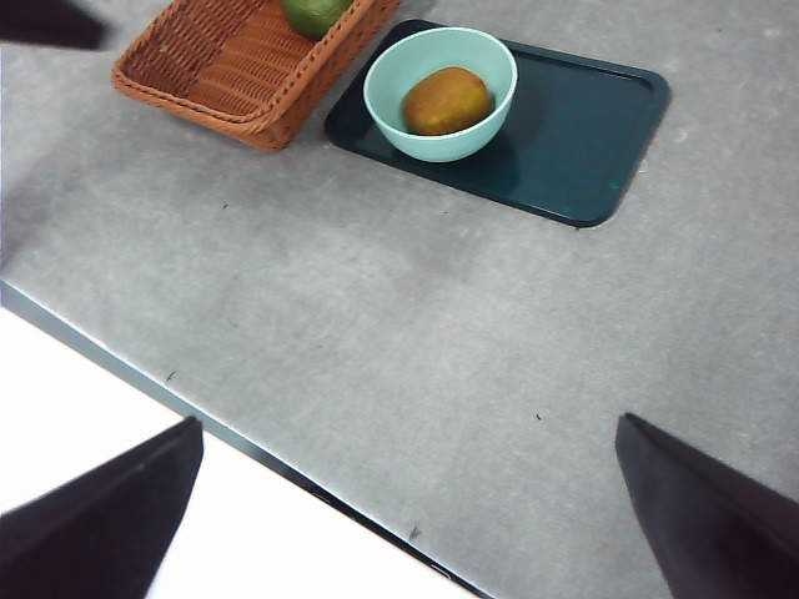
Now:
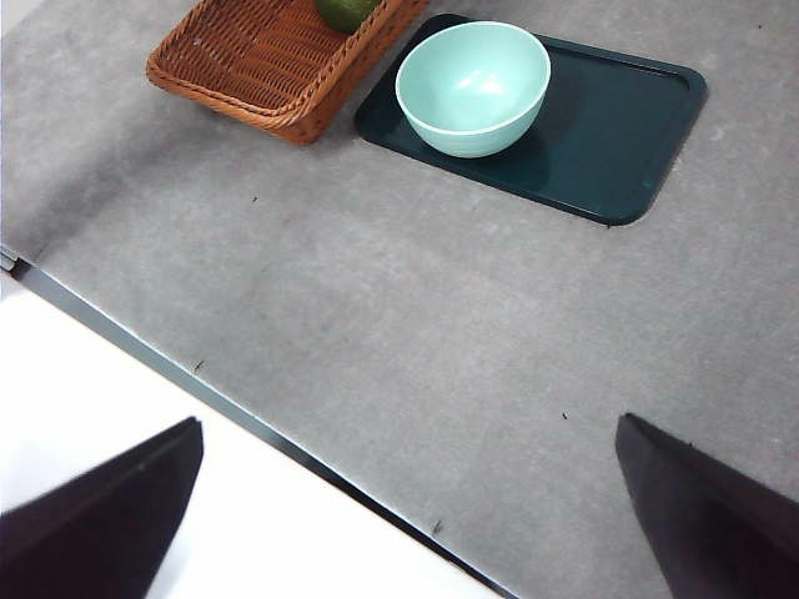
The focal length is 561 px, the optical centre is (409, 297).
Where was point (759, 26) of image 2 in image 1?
[719, 30]
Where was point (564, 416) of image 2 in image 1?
[538, 416]
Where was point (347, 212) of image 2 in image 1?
[319, 218]
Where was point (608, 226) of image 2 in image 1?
[577, 228]
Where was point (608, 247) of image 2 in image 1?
[577, 249]
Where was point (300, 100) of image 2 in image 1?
[269, 106]
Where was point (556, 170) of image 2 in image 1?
[525, 173]
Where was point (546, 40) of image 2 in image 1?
[512, 45]
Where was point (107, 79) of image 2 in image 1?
[72, 87]
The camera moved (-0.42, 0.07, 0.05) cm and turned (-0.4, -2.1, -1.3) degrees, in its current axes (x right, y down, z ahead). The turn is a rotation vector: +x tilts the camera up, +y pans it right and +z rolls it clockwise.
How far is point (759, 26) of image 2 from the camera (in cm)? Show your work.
Match in image 1: (719, 30)
Lens distortion: small
Without the rotation = (719, 30) rotated by (0.4, 2.1, 1.3) degrees = (754, 27)
Parallax in x = 754 − 759 = -5 px, too small to triangulate
Depth ≈ 48.1 cm
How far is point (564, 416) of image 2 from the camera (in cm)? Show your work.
Match in image 1: (538, 416)
Lens distortion: small
Without the rotation = (538, 416) rotated by (0.4, 2.1, 1.3) degrees = (557, 416)
Parallax in x = 557 − 564 = -7 px, too small to triangulate
Depth ≈ 36.7 cm
